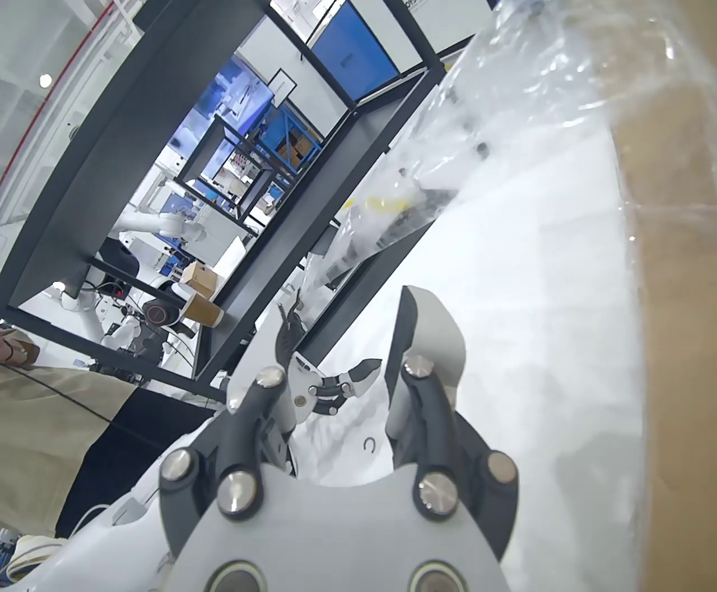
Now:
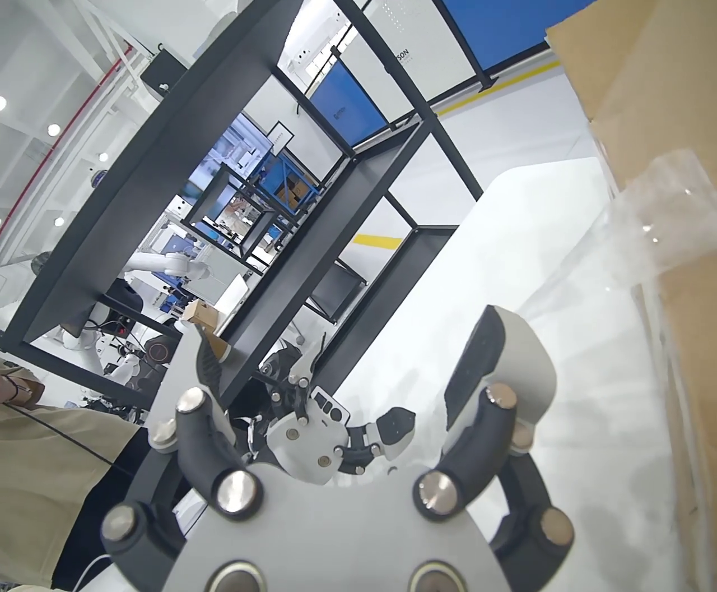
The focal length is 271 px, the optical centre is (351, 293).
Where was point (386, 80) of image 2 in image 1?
[393, 26]
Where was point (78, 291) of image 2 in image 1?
[64, 252]
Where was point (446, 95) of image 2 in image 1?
[463, 44]
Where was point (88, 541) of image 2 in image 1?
[89, 490]
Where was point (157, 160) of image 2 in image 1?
[136, 110]
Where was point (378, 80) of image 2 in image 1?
[386, 26]
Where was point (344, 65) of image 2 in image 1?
[353, 6]
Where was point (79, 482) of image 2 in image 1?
[79, 435]
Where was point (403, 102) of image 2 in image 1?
[411, 51]
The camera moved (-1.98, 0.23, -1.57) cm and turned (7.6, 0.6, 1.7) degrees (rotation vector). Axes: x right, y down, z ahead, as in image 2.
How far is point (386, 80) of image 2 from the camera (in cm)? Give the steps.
In image 1: (393, 26)
Lens distortion: too large to triangulate
Estimated depth ≈ 261.8 cm
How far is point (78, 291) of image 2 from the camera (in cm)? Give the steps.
In image 1: (64, 252)
Lens distortion: too large to triangulate
Estimated depth ≈ 48.1 cm
